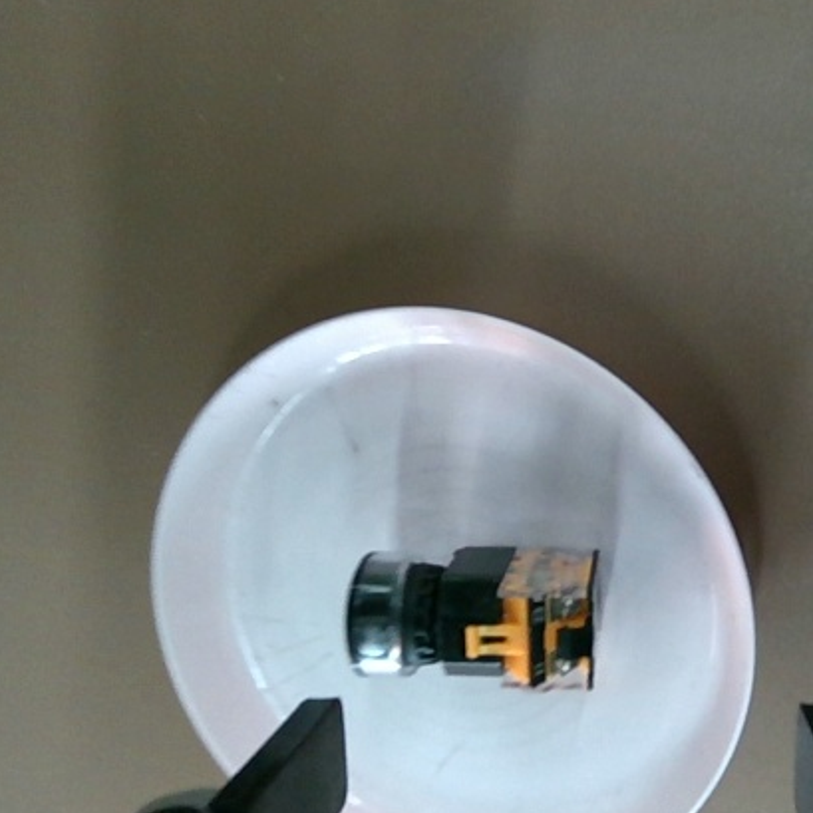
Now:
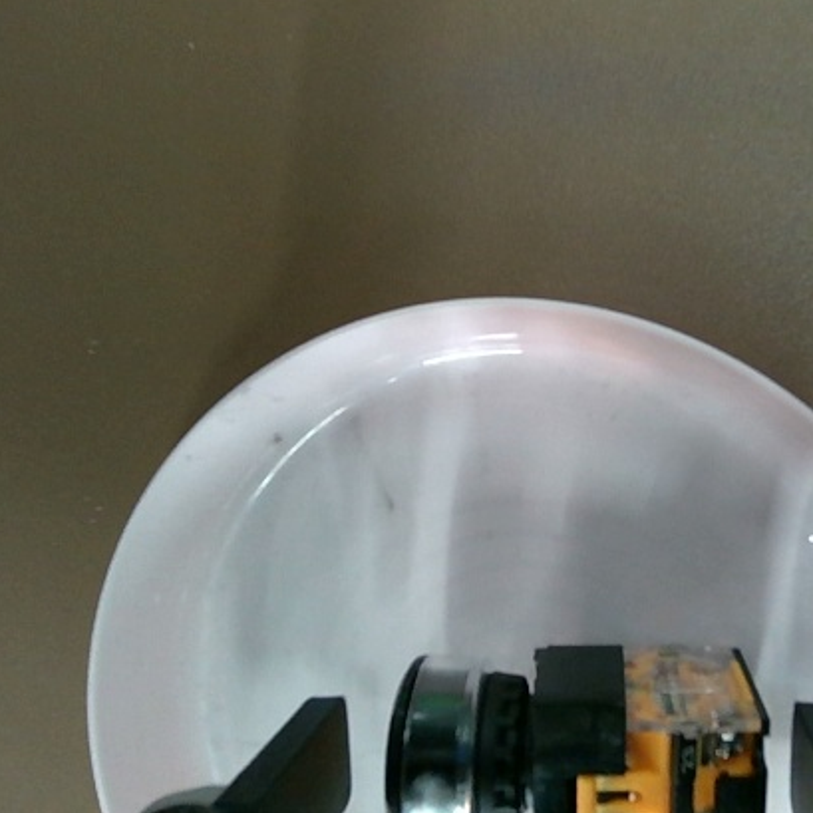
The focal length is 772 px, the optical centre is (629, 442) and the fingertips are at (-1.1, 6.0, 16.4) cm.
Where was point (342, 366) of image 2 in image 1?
[317, 352]
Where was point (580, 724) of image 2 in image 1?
[470, 594]
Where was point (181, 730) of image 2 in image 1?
[218, 610]
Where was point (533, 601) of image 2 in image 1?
[458, 515]
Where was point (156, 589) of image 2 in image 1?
[195, 511]
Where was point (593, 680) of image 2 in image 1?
[487, 568]
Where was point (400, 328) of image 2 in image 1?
[356, 326]
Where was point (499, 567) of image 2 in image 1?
[434, 492]
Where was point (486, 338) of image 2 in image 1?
[417, 333]
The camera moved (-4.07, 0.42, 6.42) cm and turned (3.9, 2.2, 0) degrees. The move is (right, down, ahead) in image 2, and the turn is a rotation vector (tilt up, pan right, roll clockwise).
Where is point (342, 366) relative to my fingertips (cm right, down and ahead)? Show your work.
In image 1: (317, 352)
Lens distortion: small
With the camera's turn undone = (317, 352) rotated by (-3.9, -2.2, 0) degrees = (284, 404)
Disparity in x = 284 - 342 = -58 px
Pixels from centre = 284 - 629 = -345 px
Depth = (focal length * move right - pixels from centre * move ahead) / disparity = (772 * (-4.07) - (-345) * 6.42) / (-58) = (-3142.04 - (-2214.9)) / (-58) = -927.14 / (-58) = 16.0 cm
Right of the camera = (x - centre x) * depth / focal length = (342 - 629) * 16.0 / 772 = -5.9 cm
Down from the camera = (y - centre y) * depth / focal length = (366 - 442) * 16.0 / 772 = -1.6 cm
Offset = (right, down, depth) - fingertips = (-5.9, -1.6, 16.0) - (-1.1, 6.0, 16.4) = (-4.8, -7.6, -0.4) cm
Would closing now pinch that exact spot? no
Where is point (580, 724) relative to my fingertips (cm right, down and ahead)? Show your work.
In image 1: (470, 594)
Lens distortion: small
With the camera's turn undone = (470, 594) rotated by (-3.9, -2.2, 0) degrees = (436, 651)
Disparity in x = 436 - 580 = -144 px
Pixels from centre = 436 - 629 = -193 px
Depth = (focal length * move right - pixels from centre * move ahead) / disparity = (772 * (-4.07) - (-193) * 6.42) / (-144) = (-3142.04 - (-1239.06)) / (-144) = -1902.98 / (-144) = 13.2 cm
Right of the camera = (x - centre x) * depth / focal length = (580 - 629) * 13.2 / 772 = -0.8 cm
Down from the camera = (y - centre y) * depth / focal length = (724 - 442) * 13.2 / 772 = 4.8 cm
Offset = (right, down, depth) - fingertips = (-0.8, 4.8, 13.2) - (-1.1, 6.0, 16.4) = (0.3, -1.2, -3.2) cm
Would closing now pinch that exact spot? maybe
